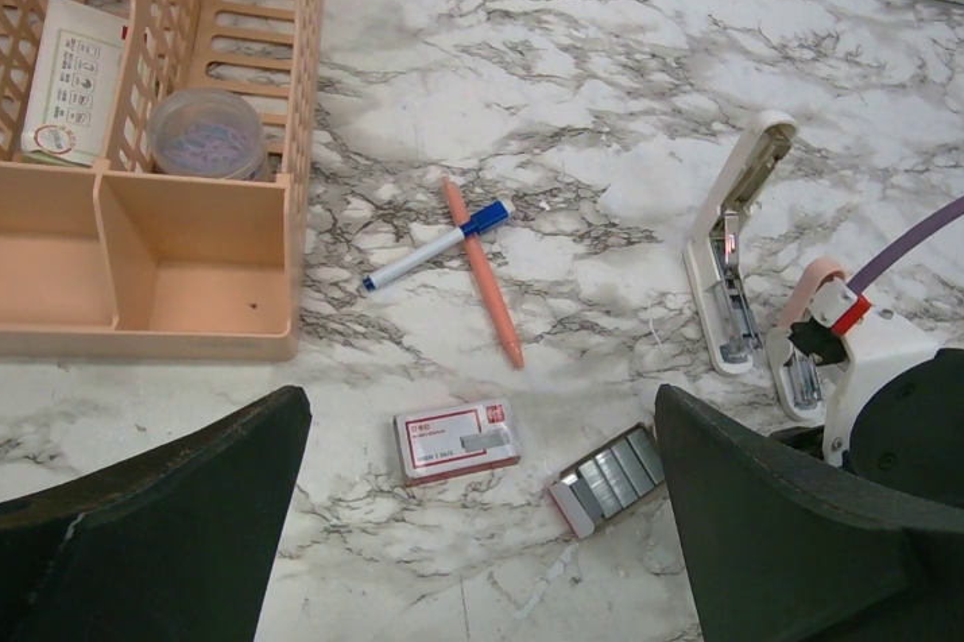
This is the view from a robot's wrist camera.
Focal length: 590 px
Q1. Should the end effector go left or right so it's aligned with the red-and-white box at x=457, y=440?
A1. left

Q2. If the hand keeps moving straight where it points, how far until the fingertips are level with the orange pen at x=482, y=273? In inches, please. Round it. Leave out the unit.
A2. 7

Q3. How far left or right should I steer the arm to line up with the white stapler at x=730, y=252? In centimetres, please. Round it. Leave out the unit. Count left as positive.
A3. -16

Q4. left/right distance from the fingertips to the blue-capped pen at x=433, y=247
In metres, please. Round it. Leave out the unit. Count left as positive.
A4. +0.04

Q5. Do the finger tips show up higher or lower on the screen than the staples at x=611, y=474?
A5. Higher.

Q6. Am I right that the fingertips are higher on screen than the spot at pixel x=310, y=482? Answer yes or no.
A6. Yes.

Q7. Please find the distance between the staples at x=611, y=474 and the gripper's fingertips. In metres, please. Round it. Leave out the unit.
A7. 0.23

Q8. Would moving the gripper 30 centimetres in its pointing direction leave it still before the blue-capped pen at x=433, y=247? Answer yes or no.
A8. No.

